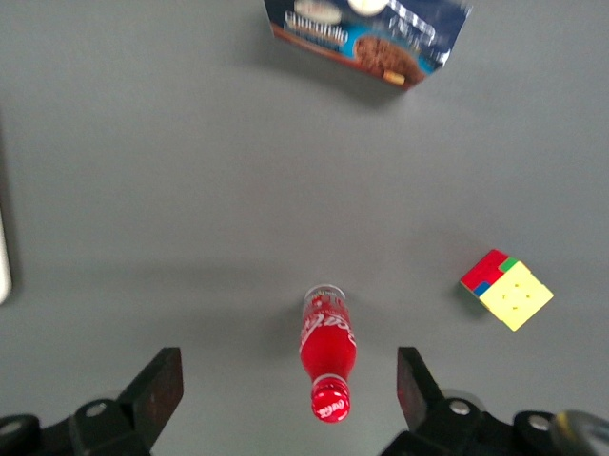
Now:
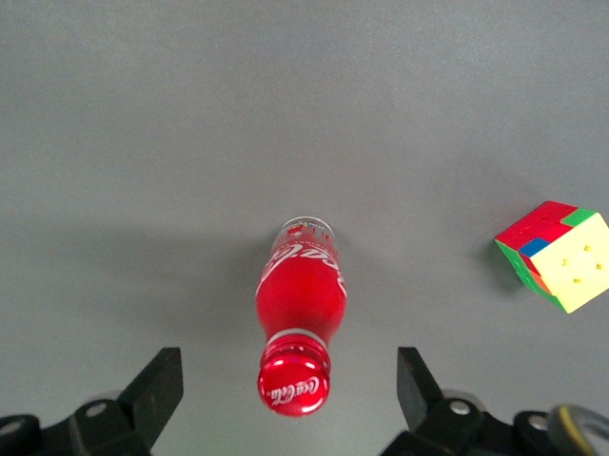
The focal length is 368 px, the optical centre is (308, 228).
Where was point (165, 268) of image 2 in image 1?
[228, 332]
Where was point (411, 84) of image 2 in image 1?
[382, 186]
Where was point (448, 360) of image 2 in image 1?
[442, 372]
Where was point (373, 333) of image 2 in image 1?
[383, 359]
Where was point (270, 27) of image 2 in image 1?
[281, 164]
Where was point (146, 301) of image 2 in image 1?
[217, 357]
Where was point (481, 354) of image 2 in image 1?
[465, 365]
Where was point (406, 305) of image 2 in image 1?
[404, 336]
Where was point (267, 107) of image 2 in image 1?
[286, 216]
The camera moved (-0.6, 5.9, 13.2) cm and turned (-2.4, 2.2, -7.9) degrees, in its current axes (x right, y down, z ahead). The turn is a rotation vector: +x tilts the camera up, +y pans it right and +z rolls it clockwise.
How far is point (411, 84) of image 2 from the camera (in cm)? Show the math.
Same point in image 1: (382, 186)
Lens distortion: small
Without the rotation = (382, 186) rotated by (2.4, -2.2, 7.9) degrees = (374, 180)
Shift in y = 180 - 84 = 96 px
Pixels from centre = 180 - 228 = -48 px
Depth = (focal length × move down - pixels from centre × move ahead) / shift = (368 × 5.9 - (-48) × 13.2) / 96 = (2171.2 - (-633.6)) / 96 = 2804.8 / 96 = 29.2 cm
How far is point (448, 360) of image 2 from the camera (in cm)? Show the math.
Same point in image 1: (442, 372)
Lens distortion: small
Without the rotation = (442, 372) rotated by (2.4, -2.2, 7.9) degrees = (405, 368)
Shift in x = 405 - 448 = -43 px
Pixels from centre = 405 - 308 = 97 px
Depth = (focal length × move right - pixels from centre × move ahead) / shift = (368 × (-0.6) - 97 × 13.2) / (-43) = (-220.8 - 1280.4) / (-43) = -1501.2 / (-43) = 34.9 cm
